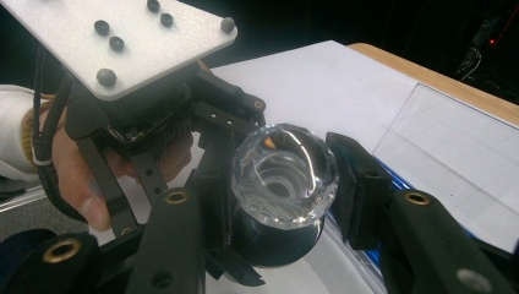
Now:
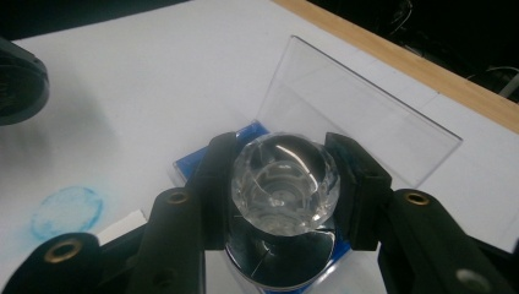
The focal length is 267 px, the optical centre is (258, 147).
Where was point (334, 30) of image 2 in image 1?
[421, 78]
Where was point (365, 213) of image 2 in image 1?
on the gripper
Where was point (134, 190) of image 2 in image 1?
hidden
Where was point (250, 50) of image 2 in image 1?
[347, 94]
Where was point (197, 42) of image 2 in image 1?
[299, 85]
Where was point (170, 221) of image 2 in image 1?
on the gripper
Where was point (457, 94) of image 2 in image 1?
out of view
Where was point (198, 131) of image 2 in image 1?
hidden
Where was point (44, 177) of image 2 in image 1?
hidden
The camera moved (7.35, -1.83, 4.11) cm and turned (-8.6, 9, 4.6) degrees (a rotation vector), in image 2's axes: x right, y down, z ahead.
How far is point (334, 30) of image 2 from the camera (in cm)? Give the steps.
Match in image 1: (421, 78)
Lens distortion: small
Without the rotation = (421, 78) rotated by (8.6, -9, -4.6) degrees = (368, 29)
Shift in x = 368 - 334 = 34 px
Pixels from centre = 368 - 258 = 110 px
Depth = (focal length * move right - pixels from centre * move ahead) / shift = (267 * 7.35 - 110 * 4.11) / 34 = (1962.45 - 452.1) / 34 = 1510.35 / 34 = 44.4 cm
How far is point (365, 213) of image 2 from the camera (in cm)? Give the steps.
Match in image 1: it moves with the camera, so can't triangulate
Estimated depth: about 7.8 cm
